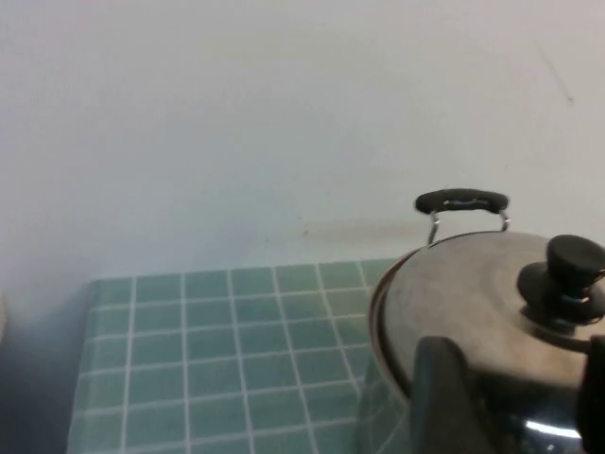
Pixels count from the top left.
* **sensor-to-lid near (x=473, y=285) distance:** 14.9 in.
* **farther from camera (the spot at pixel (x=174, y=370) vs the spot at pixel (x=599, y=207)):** The spot at pixel (x=599, y=207).
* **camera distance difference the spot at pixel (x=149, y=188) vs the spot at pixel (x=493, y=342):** 9.3 in.
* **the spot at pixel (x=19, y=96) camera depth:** 19.4 in.
